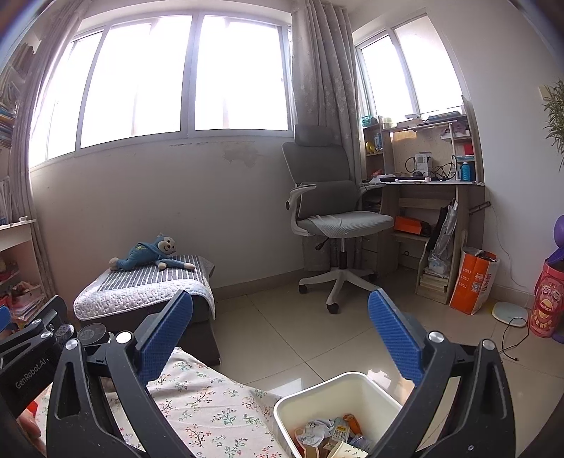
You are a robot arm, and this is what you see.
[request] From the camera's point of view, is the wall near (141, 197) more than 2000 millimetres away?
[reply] No
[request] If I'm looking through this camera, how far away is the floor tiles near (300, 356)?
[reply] 795 millimetres or so.
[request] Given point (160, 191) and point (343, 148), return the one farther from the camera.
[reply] Point (343, 148), it's more distant.
